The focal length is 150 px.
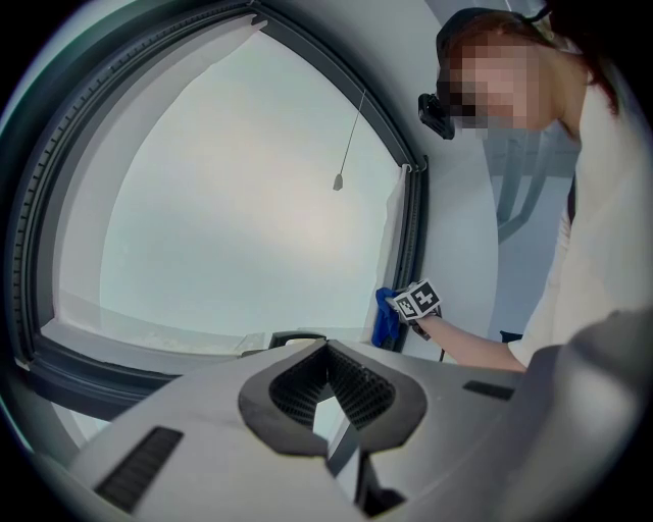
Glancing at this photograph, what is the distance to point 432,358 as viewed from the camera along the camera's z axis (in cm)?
39.5

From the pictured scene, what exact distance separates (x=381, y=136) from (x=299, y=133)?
0.378 metres

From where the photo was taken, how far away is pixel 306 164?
0.287 m

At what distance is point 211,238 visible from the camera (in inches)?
7.72

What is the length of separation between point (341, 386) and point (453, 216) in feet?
2.113

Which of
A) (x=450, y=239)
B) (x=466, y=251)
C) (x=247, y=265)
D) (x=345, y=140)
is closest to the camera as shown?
(x=247, y=265)

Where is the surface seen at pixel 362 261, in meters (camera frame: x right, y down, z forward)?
(0.104, -0.003, 0.436)

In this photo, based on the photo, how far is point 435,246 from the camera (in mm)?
491

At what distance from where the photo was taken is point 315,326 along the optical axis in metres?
0.344

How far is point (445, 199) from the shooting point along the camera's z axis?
1.615 feet

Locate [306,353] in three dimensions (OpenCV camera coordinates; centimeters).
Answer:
(-1.2, 5.5, 8.5)

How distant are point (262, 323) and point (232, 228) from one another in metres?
0.174

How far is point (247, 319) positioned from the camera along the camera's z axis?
24.1cm

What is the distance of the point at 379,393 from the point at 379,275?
46.4 centimetres

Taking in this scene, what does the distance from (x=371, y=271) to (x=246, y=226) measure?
1.231 feet

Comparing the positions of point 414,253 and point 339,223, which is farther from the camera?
point 414,253

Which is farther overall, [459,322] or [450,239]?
[450,239]

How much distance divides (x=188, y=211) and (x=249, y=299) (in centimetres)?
16.7

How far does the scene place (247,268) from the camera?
0.236 m

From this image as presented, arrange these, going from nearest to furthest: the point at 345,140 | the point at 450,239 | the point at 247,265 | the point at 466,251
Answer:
the point at 247,265
the point at 345,140
the point at 466,251
the point at 450,239

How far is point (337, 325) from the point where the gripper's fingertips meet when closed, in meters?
0.306

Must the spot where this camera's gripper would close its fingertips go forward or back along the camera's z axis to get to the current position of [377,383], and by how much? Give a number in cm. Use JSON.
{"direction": "back", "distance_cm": 5.0}

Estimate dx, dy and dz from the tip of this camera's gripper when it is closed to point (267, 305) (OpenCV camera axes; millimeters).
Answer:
(-115, 25, 155)

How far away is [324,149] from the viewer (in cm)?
31.2

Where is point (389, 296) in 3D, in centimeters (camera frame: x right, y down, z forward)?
(20.0, 10.8, 46.7)

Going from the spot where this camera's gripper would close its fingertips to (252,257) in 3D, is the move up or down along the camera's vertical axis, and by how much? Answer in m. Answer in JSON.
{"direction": "up", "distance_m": 0.062}

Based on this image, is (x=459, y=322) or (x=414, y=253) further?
(x=414, y=253)
